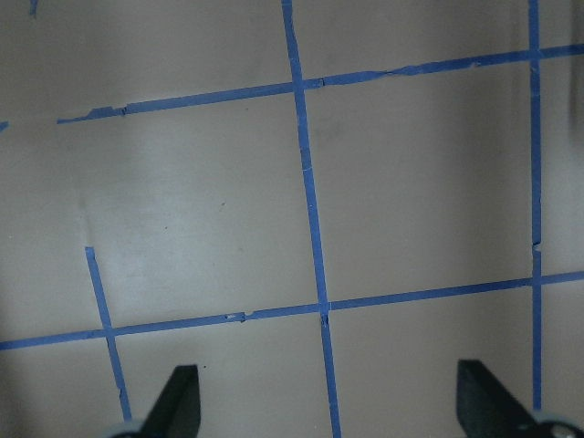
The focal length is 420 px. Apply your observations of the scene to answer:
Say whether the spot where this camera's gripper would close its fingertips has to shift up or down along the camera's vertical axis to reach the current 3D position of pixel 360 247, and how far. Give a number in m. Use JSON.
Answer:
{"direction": "up", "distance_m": 0.026}

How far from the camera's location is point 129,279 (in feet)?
1.52

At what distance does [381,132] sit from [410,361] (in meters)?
0.26

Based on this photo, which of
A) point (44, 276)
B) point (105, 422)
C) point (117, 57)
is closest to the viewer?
point (117, 57)

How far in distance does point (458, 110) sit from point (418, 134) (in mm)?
46

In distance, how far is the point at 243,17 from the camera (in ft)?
1.35

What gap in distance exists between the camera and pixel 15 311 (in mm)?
472

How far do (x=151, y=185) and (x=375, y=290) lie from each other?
26.8cm

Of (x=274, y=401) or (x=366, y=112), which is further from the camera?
(x=274, y=401)

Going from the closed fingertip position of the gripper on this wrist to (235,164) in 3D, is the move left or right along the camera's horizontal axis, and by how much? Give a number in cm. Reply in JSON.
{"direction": "left", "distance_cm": 7.5}

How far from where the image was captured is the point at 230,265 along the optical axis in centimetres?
46.2

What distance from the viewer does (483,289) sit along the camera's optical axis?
1.542ft

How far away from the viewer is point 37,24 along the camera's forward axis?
1.349 ft

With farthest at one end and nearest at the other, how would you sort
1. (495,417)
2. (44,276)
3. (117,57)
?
(44,276) > (117,57) > (495,417)

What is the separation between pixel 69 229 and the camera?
1.486ft

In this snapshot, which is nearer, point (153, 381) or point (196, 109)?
point (196, 109)

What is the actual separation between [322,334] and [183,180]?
230mm

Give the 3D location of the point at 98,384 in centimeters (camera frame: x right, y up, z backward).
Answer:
(-23.2, -19.7, -49.1)

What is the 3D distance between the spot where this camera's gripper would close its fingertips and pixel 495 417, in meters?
0.06

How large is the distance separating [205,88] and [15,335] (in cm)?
35.3

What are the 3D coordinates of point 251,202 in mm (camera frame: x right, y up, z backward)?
(-49, 15, -449)

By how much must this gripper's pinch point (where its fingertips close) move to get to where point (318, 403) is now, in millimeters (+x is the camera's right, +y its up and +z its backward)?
(14, -162, -338)

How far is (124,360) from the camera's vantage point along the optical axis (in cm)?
48.5

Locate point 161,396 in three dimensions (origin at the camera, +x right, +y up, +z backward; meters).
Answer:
(-0.040, -0.053, -0.123)

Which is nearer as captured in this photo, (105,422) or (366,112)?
(366,112)

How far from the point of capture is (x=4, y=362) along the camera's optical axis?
0.48m

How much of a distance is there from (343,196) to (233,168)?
0.394 feet
